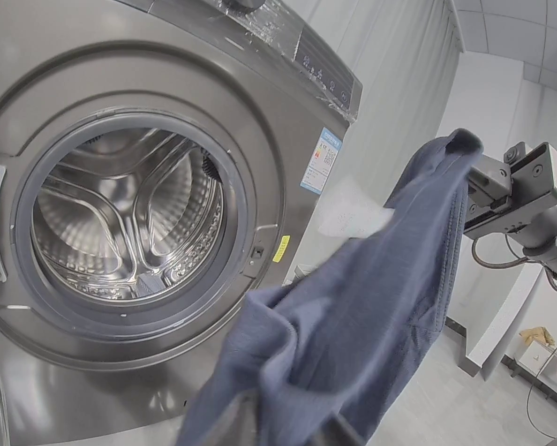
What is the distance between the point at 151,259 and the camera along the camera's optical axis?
23.67 inches

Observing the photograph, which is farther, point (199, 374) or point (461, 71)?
point (461, 71)

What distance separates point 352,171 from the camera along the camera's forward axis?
4.959 ft

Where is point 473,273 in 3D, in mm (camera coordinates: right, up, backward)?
(1945, -438, -1995)

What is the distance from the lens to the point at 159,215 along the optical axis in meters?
0.570

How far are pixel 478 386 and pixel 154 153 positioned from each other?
2.139 meters

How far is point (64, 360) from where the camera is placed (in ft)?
0.800

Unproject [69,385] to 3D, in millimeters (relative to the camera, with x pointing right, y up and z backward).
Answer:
(-332, -242, -250)

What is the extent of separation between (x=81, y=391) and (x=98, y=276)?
0.290 meters

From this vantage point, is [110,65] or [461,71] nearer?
[110,65]

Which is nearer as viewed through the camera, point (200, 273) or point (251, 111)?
point (251, 111)

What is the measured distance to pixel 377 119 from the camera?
4.844 feet

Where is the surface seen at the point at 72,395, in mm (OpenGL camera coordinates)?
(-340, -268, -256)

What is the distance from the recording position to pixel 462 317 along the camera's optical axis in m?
1.989

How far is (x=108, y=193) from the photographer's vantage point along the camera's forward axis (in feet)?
1.577

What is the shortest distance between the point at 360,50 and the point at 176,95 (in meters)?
1.323

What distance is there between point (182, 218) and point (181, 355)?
33.0 cm

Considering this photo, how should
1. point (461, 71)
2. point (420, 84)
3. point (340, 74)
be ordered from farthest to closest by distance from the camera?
point (461, 71)
point (420, 84)
point (340, 74)

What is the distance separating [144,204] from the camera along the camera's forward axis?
538 mm

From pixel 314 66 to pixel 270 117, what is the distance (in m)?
0.113

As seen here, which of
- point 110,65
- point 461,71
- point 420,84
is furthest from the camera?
point 461,71

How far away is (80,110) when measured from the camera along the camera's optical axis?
0.656 feet

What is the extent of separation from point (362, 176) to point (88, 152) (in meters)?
1.523
